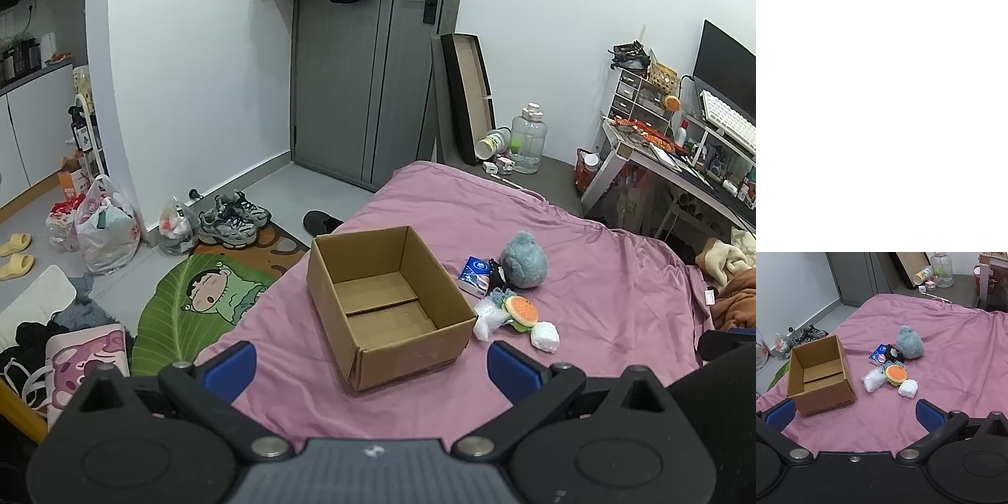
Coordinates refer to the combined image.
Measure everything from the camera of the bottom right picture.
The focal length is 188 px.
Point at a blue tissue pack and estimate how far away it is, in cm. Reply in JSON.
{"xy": [878, 354], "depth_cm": 57.9}
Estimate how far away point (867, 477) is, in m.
0.047
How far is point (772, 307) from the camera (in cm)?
144.8
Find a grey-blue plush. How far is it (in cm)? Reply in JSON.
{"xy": [910, 342], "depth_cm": 51.6}
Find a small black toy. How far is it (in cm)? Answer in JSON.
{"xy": [892, 352], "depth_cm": 55.3}
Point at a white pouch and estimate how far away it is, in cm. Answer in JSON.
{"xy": [907, 388], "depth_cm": 44.2}
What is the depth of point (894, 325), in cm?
68.9
